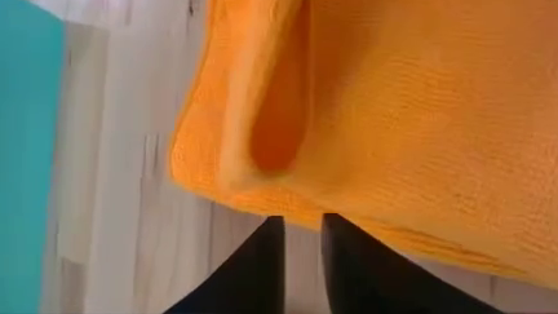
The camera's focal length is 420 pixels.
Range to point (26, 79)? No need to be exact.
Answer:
0.28 m
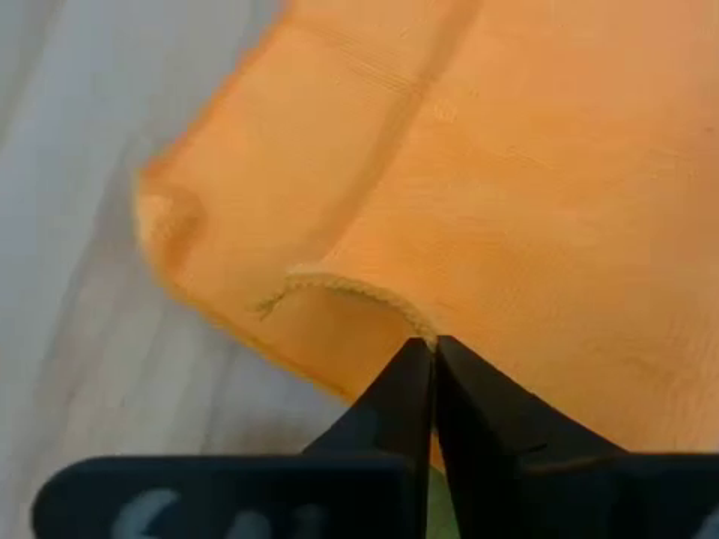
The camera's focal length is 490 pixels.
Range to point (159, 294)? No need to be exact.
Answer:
0.15 m
